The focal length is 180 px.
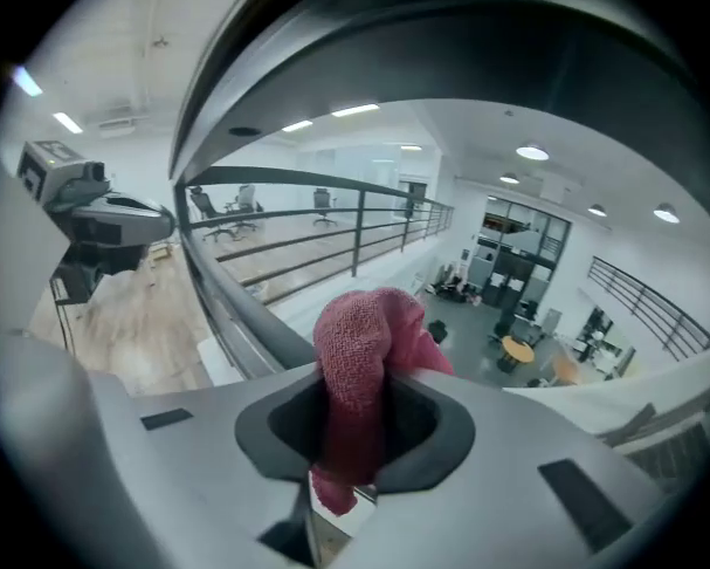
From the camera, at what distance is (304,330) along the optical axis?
1087 millimetres

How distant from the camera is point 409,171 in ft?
21.024

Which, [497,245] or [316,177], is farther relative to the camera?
[497,245]

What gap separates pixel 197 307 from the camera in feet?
4.130

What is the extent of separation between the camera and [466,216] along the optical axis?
607.9 cm

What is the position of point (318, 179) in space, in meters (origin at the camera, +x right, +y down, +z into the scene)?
(-0.231, -0.658, 1.000)

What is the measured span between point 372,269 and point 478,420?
199.0 centimetres

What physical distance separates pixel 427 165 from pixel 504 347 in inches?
271.16

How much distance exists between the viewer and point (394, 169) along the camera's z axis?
4.171m

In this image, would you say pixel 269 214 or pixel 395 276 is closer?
pixel 269 214

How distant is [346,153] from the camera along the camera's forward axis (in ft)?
15.635

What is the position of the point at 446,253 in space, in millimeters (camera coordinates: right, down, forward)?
(3958, -1326, 7070)

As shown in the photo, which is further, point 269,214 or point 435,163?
point 435,163

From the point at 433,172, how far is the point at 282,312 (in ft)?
14.837

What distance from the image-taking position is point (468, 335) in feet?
17.005

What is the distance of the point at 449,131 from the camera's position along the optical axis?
2503 mm

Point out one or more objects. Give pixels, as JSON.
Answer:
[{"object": "red cloth", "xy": [363, 331]}]

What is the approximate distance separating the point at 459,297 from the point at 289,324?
7.541 meters
